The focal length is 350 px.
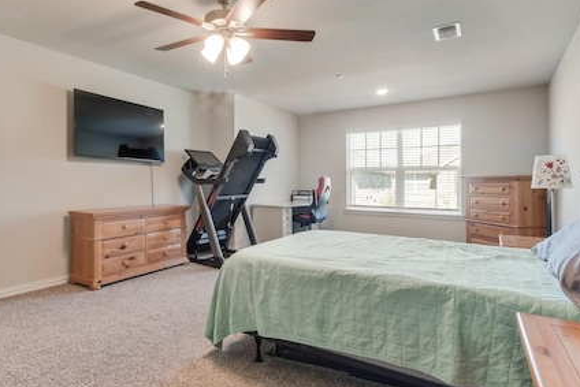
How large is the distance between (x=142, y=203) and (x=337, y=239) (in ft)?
8.86

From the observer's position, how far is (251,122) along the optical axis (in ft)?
17.2

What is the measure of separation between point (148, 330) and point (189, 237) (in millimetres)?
2163

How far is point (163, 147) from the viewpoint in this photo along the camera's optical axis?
4.37m

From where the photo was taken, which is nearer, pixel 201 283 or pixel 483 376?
pixel 483 376

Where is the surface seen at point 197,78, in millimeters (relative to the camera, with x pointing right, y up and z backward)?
(-1175, 1441, -4185)

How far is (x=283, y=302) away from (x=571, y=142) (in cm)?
319

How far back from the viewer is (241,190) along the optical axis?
14.1 ft

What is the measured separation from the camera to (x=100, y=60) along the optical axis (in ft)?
11.5

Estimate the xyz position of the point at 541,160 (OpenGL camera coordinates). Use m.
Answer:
(2.00, 0.28, -3.12)

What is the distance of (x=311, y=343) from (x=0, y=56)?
3.49 m

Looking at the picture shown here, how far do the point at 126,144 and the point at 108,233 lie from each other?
3.66 feet

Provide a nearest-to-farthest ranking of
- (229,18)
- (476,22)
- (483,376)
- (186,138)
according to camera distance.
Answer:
(483,376), (229,18), (476,22), (186,138)

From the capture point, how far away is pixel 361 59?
3.69m

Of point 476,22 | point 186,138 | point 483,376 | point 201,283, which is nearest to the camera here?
point 483,376

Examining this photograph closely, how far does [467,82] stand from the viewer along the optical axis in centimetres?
472

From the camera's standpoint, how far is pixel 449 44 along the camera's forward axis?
3380 mm

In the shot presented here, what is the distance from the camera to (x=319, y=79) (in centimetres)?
437

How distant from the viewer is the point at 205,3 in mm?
2381

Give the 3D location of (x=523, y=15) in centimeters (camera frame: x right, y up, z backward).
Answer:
(174, 136, -285)

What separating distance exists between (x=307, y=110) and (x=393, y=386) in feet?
16.0

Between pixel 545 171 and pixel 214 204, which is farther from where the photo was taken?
pixel 214 204
